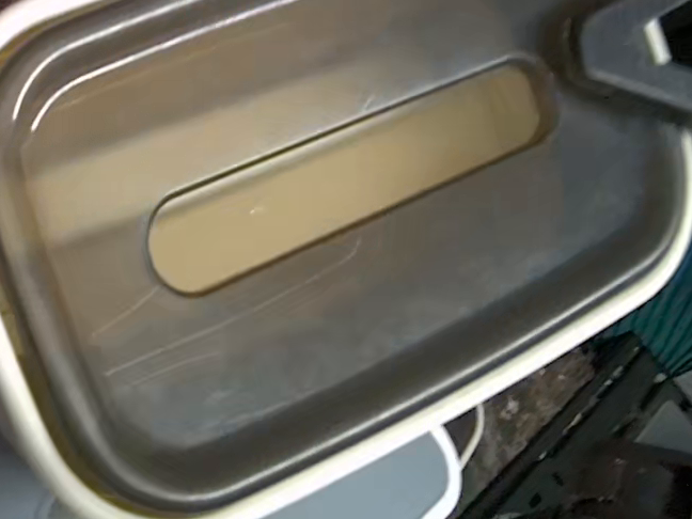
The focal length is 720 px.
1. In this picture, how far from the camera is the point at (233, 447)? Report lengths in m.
The depth is 0.154 m.
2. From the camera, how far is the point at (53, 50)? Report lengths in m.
It's about 0.139 m away.
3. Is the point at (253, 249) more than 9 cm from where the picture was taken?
Yes
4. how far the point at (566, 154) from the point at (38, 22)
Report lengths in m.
approx 0.140 m
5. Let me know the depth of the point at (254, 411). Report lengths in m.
It's about 0.159 m away.
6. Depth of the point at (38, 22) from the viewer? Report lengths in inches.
Estimated at 5.4 in.
